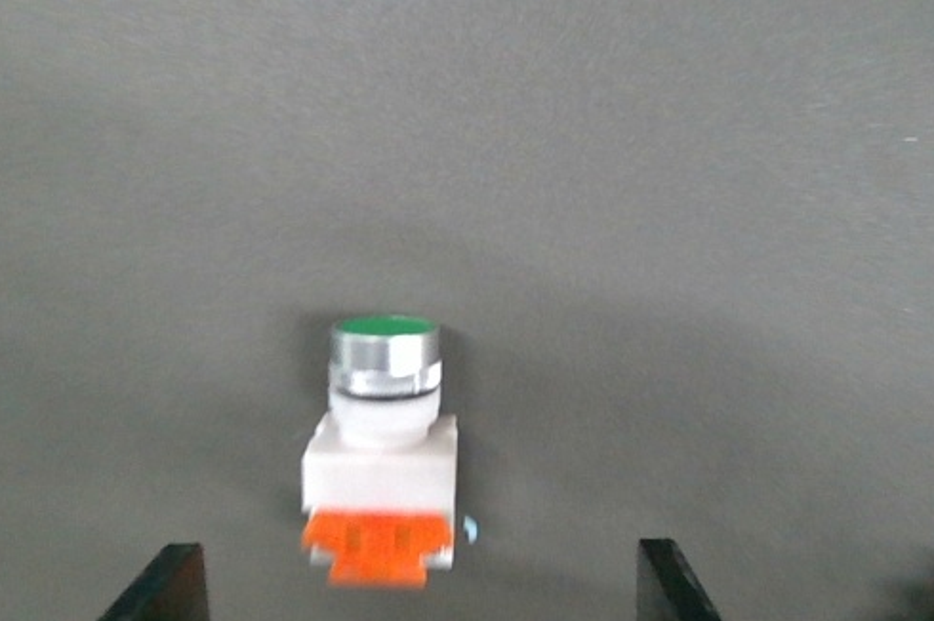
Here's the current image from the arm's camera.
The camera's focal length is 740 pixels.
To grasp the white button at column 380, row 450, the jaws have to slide left.
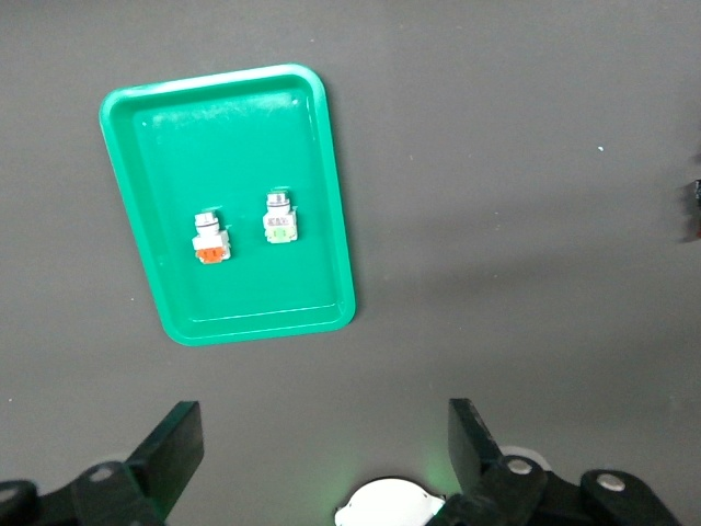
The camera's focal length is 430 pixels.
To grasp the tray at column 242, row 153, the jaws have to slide left.
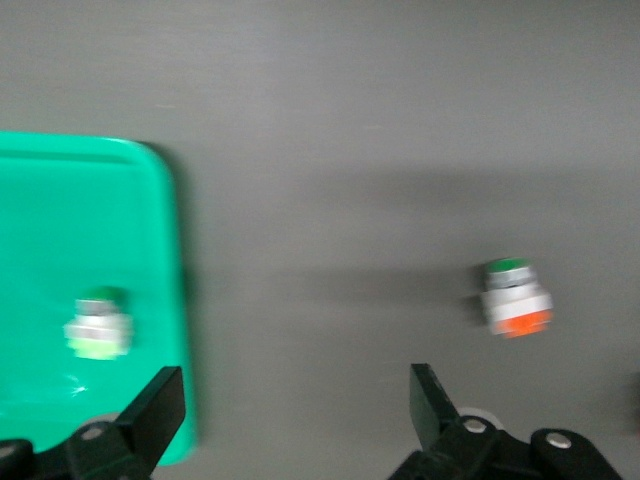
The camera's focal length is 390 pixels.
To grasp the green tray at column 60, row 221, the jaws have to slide left.
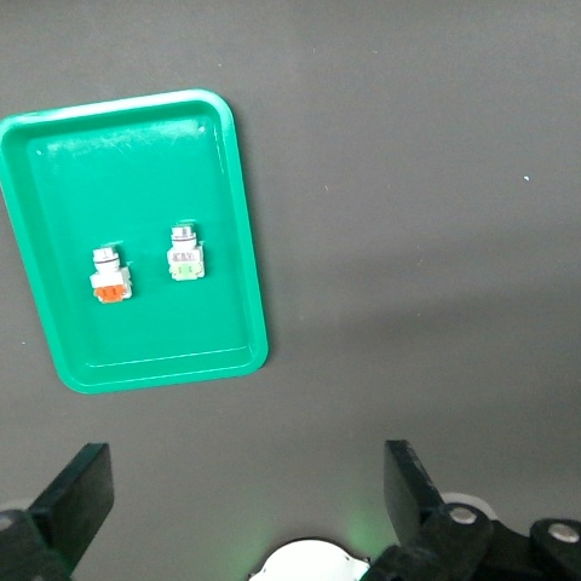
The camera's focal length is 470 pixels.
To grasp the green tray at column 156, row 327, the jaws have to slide left.
